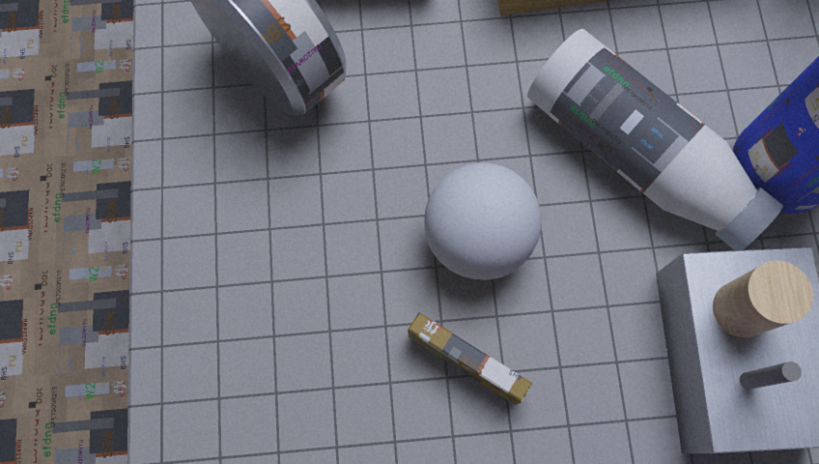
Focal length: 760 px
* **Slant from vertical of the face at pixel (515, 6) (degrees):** 0 degrees
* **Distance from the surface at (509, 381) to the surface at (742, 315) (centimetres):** 10 cm
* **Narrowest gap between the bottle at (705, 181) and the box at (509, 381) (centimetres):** 11 cm
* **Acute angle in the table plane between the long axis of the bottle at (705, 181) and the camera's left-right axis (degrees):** 44 degrees
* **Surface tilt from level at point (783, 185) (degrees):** 90 degrees
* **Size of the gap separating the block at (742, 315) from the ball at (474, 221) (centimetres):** 6 cm
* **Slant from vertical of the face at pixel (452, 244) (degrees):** 38 degrees
